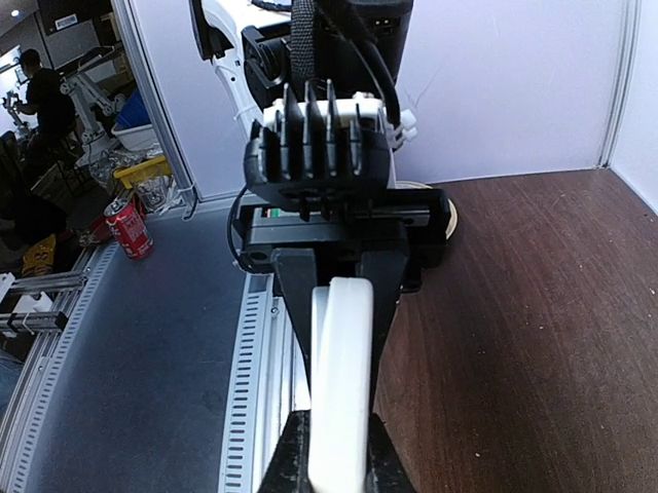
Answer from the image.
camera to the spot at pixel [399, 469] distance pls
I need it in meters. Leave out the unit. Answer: 0.063
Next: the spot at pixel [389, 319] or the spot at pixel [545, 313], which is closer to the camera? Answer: spot at pixel [389, 319]
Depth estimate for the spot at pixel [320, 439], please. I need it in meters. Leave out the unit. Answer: 0.064
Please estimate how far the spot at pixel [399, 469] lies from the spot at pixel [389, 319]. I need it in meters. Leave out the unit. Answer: 0.080
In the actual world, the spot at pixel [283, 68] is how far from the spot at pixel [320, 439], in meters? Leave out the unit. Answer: 0.215
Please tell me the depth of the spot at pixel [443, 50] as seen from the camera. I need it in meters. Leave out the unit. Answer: 0.553
